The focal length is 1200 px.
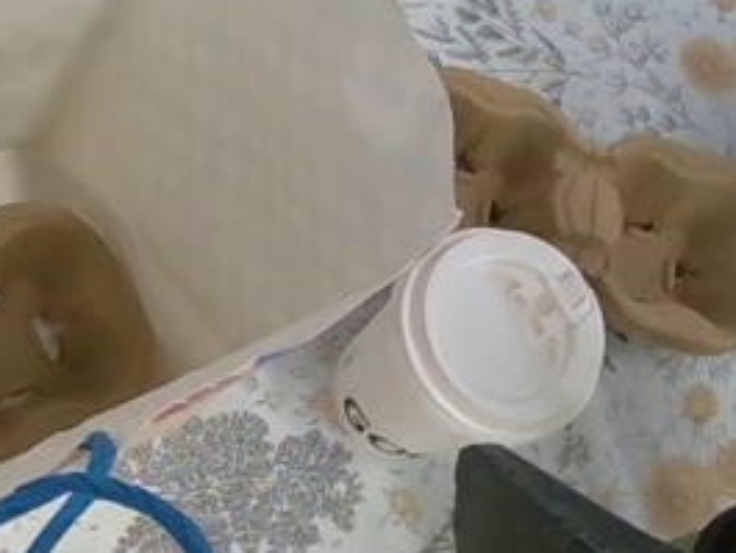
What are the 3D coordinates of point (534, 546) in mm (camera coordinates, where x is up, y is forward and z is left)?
(-27, 120, -16)

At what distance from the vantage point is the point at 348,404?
548 mm

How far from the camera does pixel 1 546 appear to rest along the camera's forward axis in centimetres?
49.1

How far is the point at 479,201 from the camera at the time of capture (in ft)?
2.05

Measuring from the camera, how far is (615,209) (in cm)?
60.7

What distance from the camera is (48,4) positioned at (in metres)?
0.42

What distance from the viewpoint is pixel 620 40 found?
727 millimetres

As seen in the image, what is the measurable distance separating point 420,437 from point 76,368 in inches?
5.96

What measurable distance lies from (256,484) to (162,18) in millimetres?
232

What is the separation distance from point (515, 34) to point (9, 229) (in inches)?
13.02

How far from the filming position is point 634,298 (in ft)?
2.10

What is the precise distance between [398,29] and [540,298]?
0.21 m

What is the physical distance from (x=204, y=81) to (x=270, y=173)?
45 mm

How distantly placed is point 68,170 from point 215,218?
0.12 m

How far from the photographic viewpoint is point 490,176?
2.070 feet

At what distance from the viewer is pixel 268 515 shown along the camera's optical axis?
54.5 cm

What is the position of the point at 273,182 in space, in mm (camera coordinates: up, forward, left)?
(30, 384, 32)

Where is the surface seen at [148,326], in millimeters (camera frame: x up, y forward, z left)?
(-22, 505, 95)
